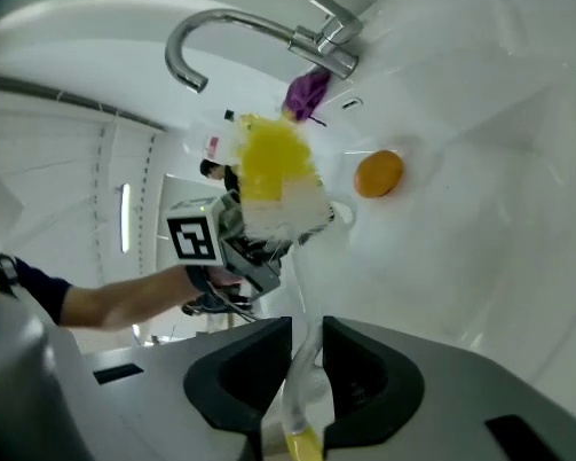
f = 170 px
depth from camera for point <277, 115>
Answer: 0.647 m
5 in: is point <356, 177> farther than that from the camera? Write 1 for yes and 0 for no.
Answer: 1
